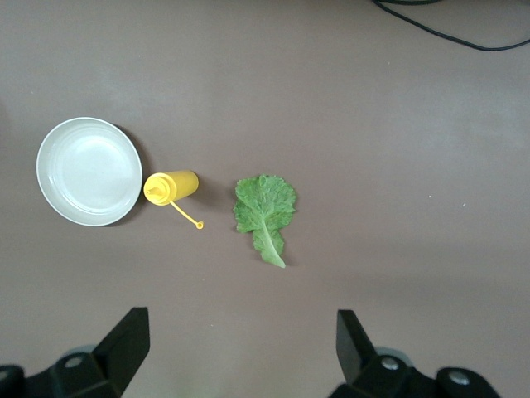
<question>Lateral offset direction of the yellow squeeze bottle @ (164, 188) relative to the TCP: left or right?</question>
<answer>left</answer>
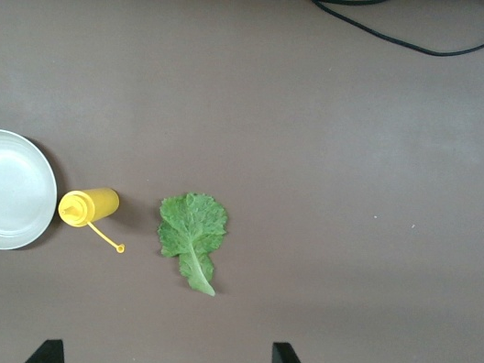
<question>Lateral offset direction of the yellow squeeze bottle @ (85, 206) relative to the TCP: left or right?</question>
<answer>left</answer>
